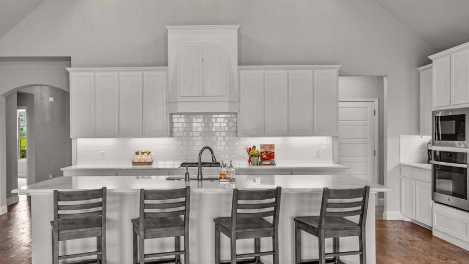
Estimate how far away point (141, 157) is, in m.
6.63
